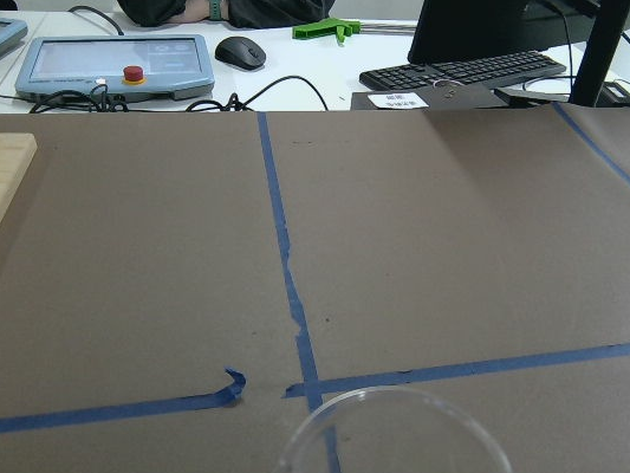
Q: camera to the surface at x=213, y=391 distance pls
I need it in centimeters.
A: 35.7 centimeters
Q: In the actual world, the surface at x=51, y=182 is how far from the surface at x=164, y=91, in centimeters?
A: 38.6 centimeters
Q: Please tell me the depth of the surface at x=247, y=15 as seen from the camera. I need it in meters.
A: 1.170 meters
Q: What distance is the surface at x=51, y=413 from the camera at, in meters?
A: 0.339 meters
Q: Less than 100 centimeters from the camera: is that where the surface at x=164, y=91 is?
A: yes
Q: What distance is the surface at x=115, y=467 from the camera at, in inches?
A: 12.4 inches
